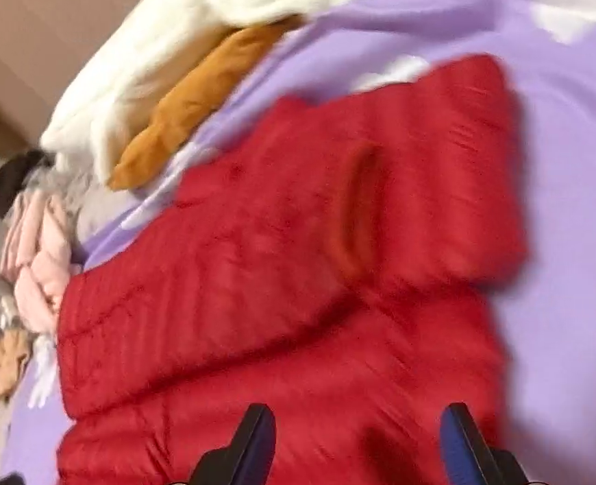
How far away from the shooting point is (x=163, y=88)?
1.753ft

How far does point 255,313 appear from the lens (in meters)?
0.237

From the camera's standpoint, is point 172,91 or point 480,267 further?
point 172,91

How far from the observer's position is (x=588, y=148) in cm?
19.6

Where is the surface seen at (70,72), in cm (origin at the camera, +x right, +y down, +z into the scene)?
(-79.4, -60.2, 125.2)

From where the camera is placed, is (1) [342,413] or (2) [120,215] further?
(2) [120,215]

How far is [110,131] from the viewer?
0.549 m

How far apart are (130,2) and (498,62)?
122.6 centimetres

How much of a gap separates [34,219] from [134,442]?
0.658 meters

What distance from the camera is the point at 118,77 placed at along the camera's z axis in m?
0.537

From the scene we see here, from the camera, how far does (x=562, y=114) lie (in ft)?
0.738

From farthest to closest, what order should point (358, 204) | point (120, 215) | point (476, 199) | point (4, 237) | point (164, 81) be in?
1. point (4, 237)
2. point (120, 215)
3. point (164, 81)
4. point (358, 204)
5. point (476, 199)

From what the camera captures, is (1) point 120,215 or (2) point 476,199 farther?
(1) point 120,215

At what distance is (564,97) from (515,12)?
140 mm

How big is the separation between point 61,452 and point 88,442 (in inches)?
2.92

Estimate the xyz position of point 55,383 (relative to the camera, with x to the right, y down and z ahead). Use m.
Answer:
(-0.368, 0.189, 0.541)

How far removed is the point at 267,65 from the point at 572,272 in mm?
395

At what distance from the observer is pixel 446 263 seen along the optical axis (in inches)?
7.41

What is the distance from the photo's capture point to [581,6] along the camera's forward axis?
0.865ft

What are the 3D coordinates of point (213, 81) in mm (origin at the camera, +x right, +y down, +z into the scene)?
(-106, -193, 488)

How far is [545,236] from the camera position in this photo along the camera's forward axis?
0.593ft

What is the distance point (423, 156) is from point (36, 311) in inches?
29.22

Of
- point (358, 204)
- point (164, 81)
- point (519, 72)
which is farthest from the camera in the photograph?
point (164, 81)
